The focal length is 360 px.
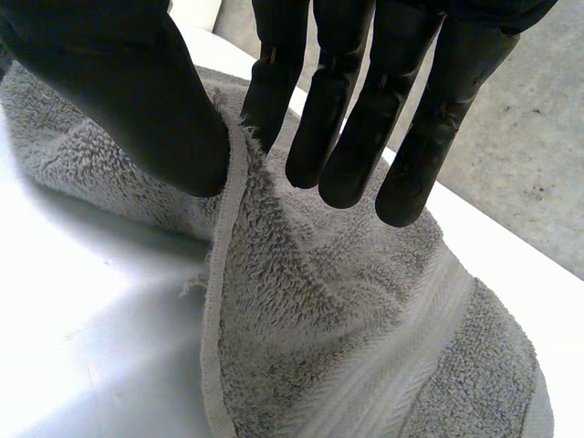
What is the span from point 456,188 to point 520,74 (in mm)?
194

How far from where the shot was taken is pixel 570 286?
0.472 metres

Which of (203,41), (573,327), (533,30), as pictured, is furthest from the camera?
(203,41)

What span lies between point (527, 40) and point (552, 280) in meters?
0.351

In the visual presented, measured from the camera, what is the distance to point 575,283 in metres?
0.503

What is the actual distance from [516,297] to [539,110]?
337mm

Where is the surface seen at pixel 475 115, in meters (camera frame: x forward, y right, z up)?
(0.583, 0.305, 0.164)

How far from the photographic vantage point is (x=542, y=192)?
54.6 centimetres

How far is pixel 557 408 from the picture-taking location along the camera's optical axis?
22.9 cm

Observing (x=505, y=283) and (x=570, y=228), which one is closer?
(x=505, y=283)

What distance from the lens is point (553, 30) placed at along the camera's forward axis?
51.0cm

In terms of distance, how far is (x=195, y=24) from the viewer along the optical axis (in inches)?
32.69

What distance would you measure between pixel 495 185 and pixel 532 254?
0.122 m

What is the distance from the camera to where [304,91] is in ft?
2.503

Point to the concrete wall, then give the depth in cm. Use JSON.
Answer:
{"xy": [529, 164], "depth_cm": 55.0}

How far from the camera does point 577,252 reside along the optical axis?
20.92 inches

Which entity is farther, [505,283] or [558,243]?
[558,243]

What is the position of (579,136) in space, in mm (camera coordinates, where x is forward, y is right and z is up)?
(509, 416, 114)
